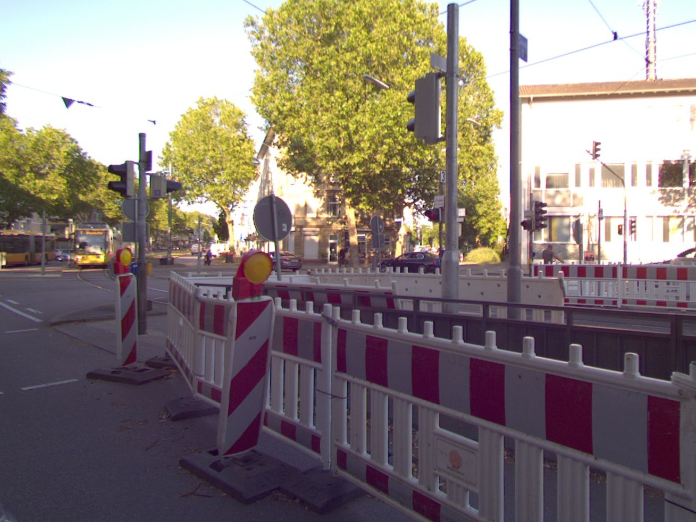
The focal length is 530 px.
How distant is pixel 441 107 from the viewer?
4.77m

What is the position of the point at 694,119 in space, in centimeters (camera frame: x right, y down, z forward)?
(2453, -973, 3492)

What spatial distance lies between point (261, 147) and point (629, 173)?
51924mm

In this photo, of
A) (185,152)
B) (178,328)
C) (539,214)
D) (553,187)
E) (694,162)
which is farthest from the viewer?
(185,152)

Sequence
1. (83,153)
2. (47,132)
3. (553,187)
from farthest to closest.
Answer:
(83,153), (47,132), (553,187)

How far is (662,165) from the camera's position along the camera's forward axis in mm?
37679

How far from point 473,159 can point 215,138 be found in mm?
38792

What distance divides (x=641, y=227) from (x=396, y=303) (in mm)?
35582

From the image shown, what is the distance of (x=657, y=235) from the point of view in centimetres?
3470

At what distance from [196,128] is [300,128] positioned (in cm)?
3092

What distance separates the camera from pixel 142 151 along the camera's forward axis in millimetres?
9280

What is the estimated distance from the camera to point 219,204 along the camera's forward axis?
61.5 metres

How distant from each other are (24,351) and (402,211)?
141 ft

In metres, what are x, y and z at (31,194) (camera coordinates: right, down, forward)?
(-36.17, -7.55, 64.95)

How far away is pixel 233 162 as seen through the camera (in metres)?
57.6

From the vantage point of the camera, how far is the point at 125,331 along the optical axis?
9.62 metres

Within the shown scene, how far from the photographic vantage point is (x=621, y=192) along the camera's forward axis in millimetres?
34946

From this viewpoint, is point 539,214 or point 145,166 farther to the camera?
point 539,214

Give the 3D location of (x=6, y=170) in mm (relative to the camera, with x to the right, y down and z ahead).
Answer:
(-40125, -10446, 66858)

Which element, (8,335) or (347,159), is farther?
(347,159)

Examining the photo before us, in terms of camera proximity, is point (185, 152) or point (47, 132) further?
point (47, 132)

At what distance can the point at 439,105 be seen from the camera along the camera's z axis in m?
4.74

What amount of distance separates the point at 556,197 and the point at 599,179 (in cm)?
312
